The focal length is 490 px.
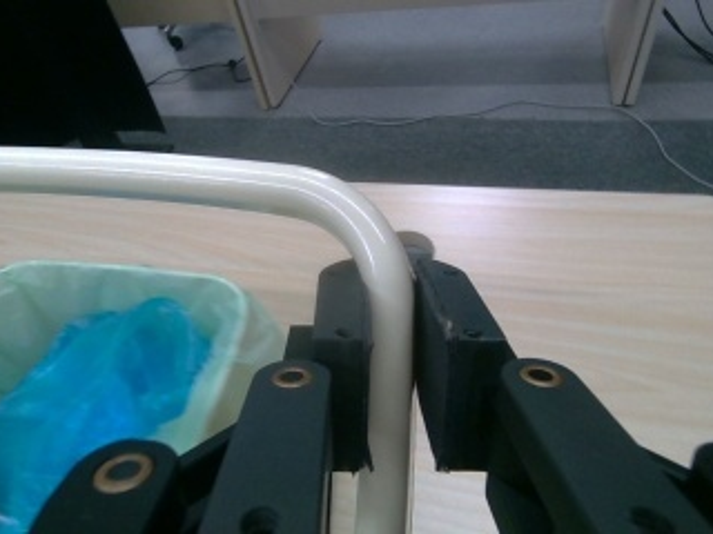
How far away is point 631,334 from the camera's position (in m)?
0.324

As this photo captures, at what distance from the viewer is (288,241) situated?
43.0 centimetres

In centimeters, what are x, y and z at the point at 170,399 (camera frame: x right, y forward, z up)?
(-8.2, 21.1, -5.9)

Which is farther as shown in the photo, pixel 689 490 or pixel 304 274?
pixel 304 274

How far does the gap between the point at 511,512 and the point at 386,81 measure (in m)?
1.893

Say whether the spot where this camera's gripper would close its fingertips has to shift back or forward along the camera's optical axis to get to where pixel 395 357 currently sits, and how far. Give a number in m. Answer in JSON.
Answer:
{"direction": "back", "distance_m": 0.024}

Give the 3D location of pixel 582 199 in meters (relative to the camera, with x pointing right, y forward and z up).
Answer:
(0.189, 0.409, 0.057)

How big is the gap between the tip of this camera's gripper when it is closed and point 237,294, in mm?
108

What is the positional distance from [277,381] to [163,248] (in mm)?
421

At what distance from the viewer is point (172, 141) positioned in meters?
1.751

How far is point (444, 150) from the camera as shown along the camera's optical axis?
1.493 metres

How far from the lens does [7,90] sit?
1335mm

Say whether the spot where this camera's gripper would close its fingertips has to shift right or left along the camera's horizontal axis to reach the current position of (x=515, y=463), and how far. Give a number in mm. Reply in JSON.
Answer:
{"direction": "right", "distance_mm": 17}

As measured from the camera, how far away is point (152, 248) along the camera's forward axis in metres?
0.454

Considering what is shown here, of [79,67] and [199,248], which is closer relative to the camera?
[199,248]

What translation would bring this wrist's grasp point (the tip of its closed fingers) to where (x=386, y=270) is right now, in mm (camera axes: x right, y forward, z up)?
(0, -19, 6)

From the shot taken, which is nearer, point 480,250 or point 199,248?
point 480,250

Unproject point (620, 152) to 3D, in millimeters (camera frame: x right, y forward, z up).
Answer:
(743, 1378, 323)

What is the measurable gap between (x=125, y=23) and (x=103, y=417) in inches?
76.12

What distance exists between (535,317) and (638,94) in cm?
152.1

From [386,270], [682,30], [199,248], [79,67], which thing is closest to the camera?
[386,270]

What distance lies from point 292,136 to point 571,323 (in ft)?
4.772

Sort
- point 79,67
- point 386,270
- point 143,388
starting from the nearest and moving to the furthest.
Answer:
point 386,270 → point 143,388 → point 79,67

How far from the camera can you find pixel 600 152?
138.7 cm

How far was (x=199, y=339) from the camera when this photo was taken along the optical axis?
22.4cm

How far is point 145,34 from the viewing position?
250.3 centimetres

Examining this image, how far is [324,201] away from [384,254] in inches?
0.69
